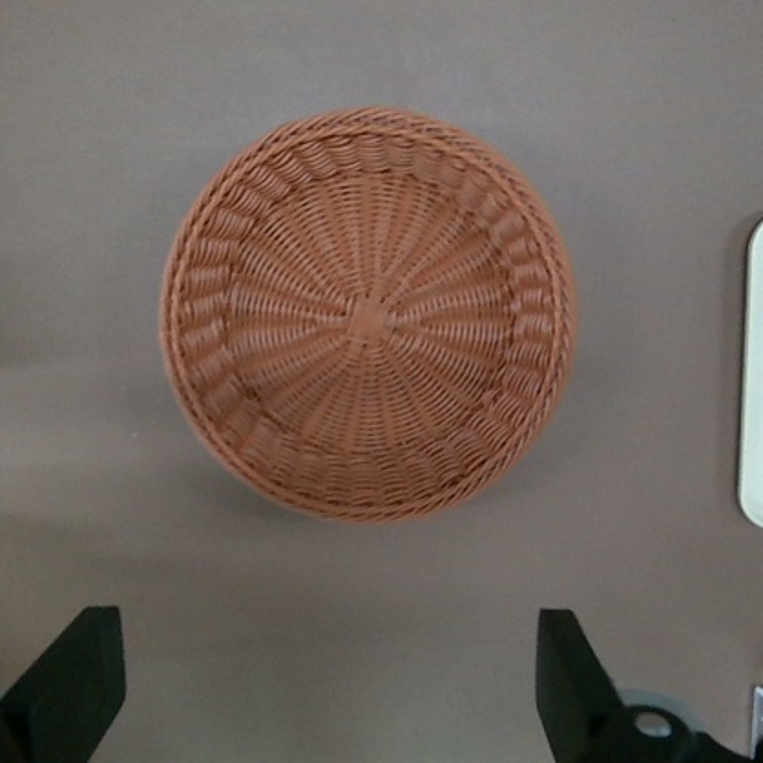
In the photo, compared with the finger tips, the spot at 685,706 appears lower.
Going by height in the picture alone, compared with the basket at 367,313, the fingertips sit lower.
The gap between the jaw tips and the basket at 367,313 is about 39 cm.
